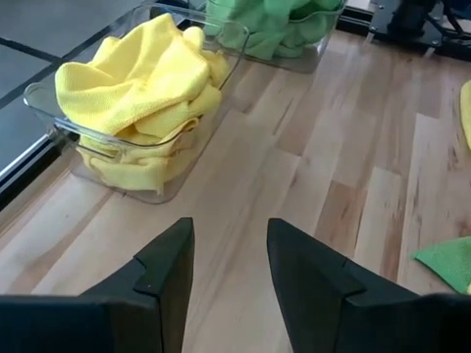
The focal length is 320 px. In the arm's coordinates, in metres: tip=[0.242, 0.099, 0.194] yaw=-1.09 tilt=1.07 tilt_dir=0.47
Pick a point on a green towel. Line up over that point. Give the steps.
Green towel: pixel (461, 258)
Spot straight below the gripper: below the image
Error right in the image ≈ 0.248 m
Error up in the image ≈ 0.091 m
Image right, in the arm's axes = (cos(yaw), sin(yaw)) = (cos(-1.09), sin(-1.09)) = (0.462, -0.887)
Image up, in the arm's axes = (-sin(yaw), cos(yaw)) = (0.887, 0.462)
Move = error right × image right + error up × image up = 0.248 × (0.462, -0.887) + 0.091 × (0.887, 0.462) = (0.195, -0.178) m
Target = tip + move = (0.242, 0.099) + (0.195, -0.178) = (0.437, -0.079) m
Distance to move = √(0.195² + (-0.178)²) = 0.264 m
Lined up to begin with (within 0.02 m)? 0.264 ≥ 0.02, so no
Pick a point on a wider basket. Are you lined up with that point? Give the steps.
Wider basket: pixel (42, 99)
Spot straight below the gripper: below the image
Error right in the image ≈ -0.184 m
Error up in the image ≈ 0.230 m
Image right, in the arm's axes = (cos(yaw), sin(yaw)) = (cos(-1.09), sin(-1.09)) = (0.462, -0.887)
Image up, in the arm's axes = (-sin(yaw), cos(yaw)) = (0.887, 0.462)
Move = error right × image right + error up × image up = -0.184 × (0.462, -0.887) + 0.230 × (0.887, 0.462) = (0.119, 0.269) m
Target = tip + move = (0.242, 0.099) + (0.119, 0.269) = (0.361, 0.368) m
Distance to move = √(0.119² + 0.269²) = 0.294 m
Lined up (within 0.02 m)? 0.294 ≥ 0.02, so no
